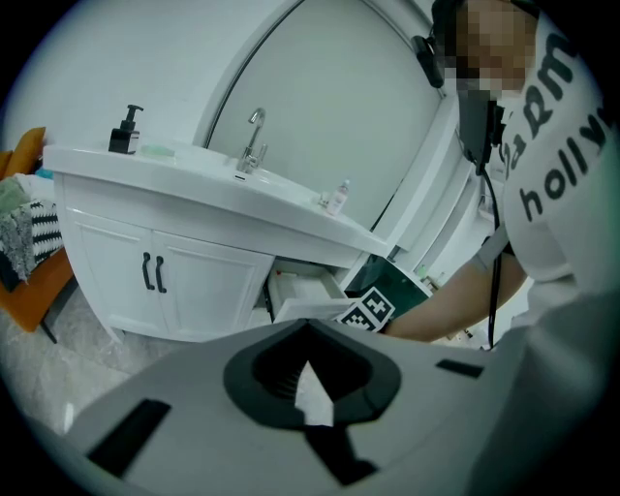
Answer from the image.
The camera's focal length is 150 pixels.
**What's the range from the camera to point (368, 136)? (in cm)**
approx. 91.4 centimeters

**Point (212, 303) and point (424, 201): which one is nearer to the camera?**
point (212, 303)

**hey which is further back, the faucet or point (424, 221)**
point (424, 221)

